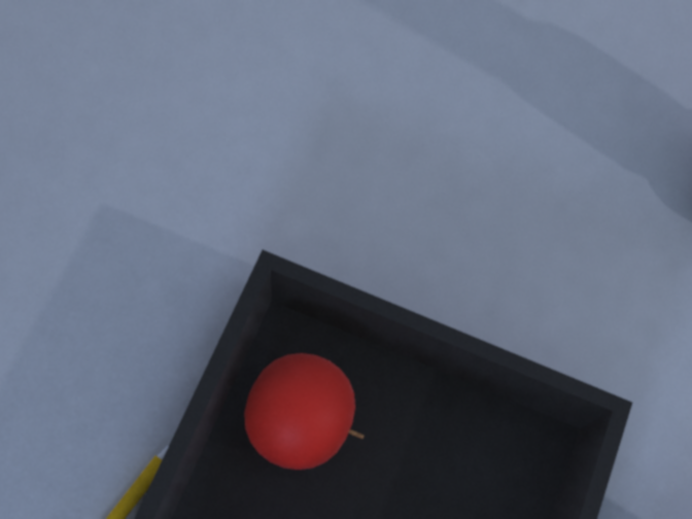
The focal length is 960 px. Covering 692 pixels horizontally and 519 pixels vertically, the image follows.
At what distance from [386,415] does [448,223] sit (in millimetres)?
156

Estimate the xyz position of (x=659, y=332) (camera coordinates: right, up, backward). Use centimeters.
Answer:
(23.5, -5.4, -71.3)

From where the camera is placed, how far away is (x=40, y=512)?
2.115 feet

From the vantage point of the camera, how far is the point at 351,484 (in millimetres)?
657

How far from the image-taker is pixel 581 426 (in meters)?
0.674

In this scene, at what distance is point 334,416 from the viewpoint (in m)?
0.604

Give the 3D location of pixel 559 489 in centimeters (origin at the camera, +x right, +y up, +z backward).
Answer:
(14.9, -16.0, -66.5)

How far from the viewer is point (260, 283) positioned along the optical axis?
624 mm

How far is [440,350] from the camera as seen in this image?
0.642 metres

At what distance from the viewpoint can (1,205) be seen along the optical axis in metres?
0.712

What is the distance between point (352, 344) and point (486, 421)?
0.359ft

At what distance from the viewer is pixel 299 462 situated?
610 mm

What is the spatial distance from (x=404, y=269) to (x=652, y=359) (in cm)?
19.6

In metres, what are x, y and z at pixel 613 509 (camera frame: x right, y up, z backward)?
(0.187, -0.175, -0.669)

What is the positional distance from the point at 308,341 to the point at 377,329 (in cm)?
6.0

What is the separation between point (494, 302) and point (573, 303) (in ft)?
0.196

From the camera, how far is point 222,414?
66.7 cm
